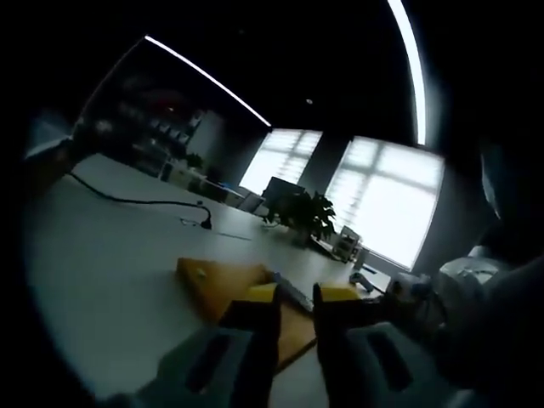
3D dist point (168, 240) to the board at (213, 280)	172 millimeters
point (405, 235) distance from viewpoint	2244 millimeters
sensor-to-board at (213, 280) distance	243 millimeters
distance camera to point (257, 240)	754 millimeters
